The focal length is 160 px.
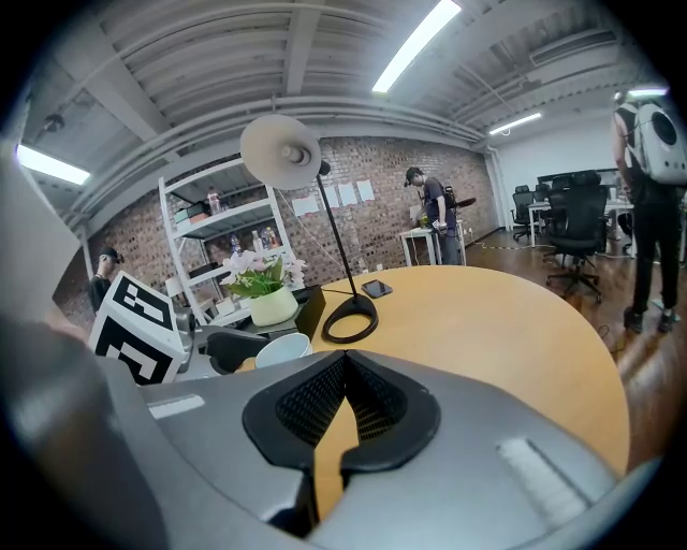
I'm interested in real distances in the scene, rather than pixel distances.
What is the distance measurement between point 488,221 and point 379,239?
3596mm

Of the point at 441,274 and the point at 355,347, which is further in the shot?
the point at 441,274

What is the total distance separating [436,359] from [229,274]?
6.744 ft

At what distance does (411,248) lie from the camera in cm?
242.0

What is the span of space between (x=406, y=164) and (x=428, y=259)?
5.345 feet

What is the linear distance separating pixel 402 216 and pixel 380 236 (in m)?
0.520

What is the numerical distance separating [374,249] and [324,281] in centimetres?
81.6

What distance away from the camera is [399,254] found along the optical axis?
7.843 feet

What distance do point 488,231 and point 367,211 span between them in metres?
3.695

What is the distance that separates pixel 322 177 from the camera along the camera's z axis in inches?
74.14

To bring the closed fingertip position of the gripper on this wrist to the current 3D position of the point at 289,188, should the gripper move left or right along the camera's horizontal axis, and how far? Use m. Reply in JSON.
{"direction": "left", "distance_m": 0.112}

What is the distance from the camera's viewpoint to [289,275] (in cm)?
42.9

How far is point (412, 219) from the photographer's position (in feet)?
7.905

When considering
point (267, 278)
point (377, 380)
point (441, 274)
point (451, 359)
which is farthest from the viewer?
point (441, 274)

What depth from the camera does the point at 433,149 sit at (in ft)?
8.133

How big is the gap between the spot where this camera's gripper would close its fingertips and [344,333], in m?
0.279

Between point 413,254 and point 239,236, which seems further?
point 413,254

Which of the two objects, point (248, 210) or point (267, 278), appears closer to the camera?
point (267, 278)

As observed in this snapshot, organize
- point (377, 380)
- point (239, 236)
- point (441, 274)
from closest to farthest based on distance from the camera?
1. point (377, 380)
2. point (441, 274)
3. point (239, 236)

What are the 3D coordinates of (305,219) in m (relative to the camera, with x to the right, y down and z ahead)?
(-0.499, -0.616, 1.876)

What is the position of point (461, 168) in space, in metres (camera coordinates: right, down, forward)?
(2.556, -2.287, 2.800)

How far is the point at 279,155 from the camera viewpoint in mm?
272

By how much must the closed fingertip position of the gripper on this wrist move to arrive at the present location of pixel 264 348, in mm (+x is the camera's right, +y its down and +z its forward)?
(-104, 53, 86)

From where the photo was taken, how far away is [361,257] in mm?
2168

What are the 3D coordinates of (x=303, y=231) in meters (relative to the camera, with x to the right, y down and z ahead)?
(-0.523, -0.471, 1.883)

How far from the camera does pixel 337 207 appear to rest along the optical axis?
1991mm

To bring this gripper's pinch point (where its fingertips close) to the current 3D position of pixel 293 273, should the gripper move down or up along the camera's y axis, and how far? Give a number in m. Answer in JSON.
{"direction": "up", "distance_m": 0.045}
